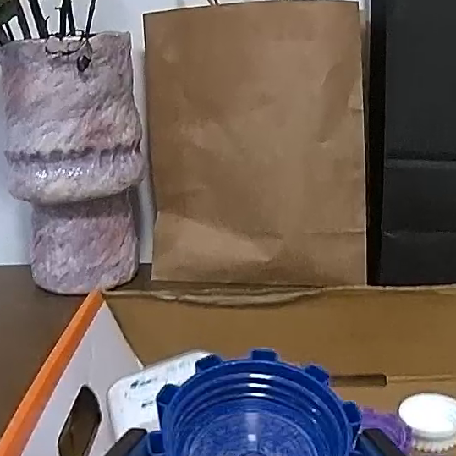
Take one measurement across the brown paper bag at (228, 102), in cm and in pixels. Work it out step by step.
Real span ≈ 20.8 cm
Opposite edges: (147, 104), (362, 99)
Span in the image = √((362 - 147)² + (104 - 99)²) = 215 px
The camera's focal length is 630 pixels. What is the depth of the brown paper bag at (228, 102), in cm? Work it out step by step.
Depth = focal length · real span / span in the image = 630 · 20.8 / 215 = 60.9 cm
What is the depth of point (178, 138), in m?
0.597
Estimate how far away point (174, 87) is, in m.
0.585
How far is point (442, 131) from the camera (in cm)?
51.8
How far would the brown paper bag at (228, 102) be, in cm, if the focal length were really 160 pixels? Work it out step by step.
Depth = focal length · real span / span in the image = 160 · 20.8 / 215 = 15.5 cm
